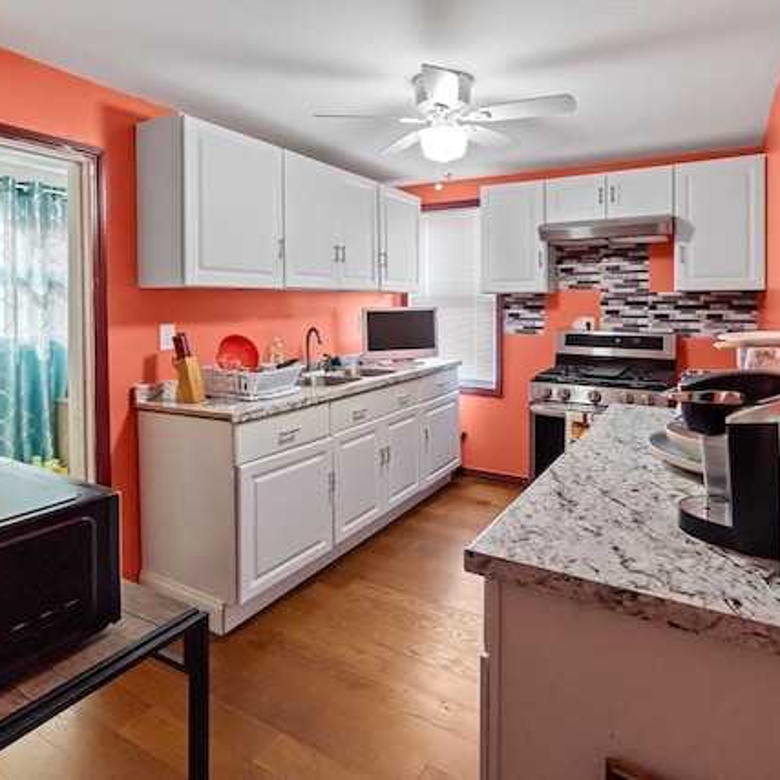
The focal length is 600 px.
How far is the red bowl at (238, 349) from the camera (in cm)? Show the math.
Edges: (216, 354), (259, 354)
True size: about 22.2 cm
Apparent size = 259 - 216 = 43 px
Depth = focal length * true size / apparent size = 600 * 22.2 / 43 = 309.8 cm
